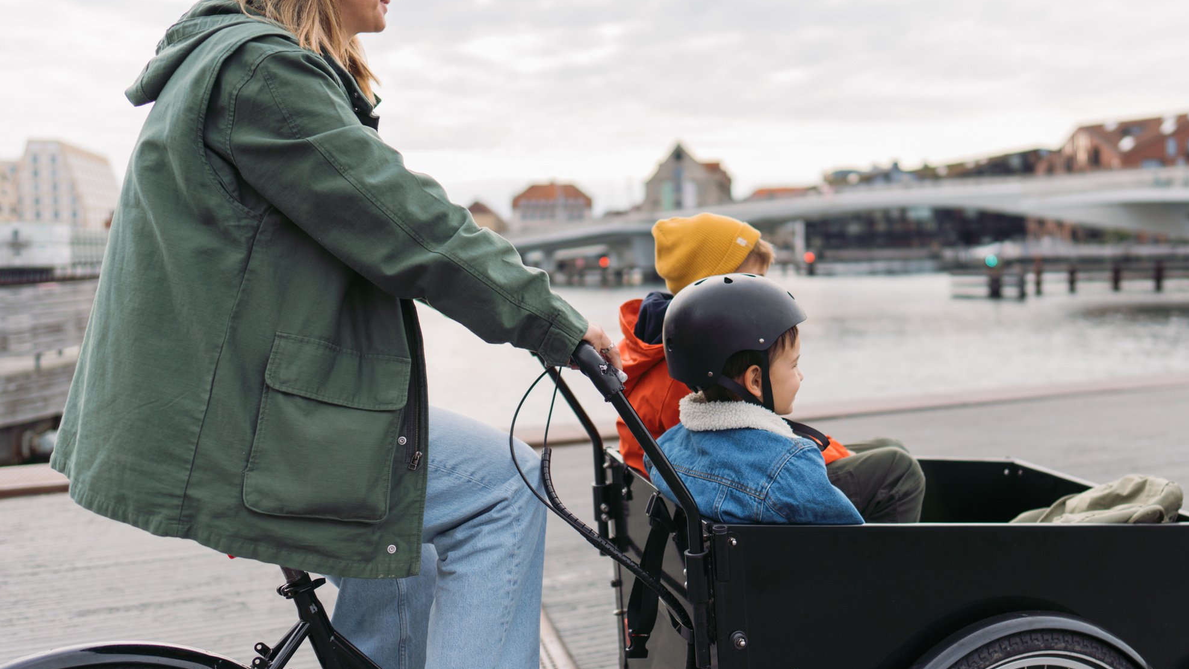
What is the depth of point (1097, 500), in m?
1.808
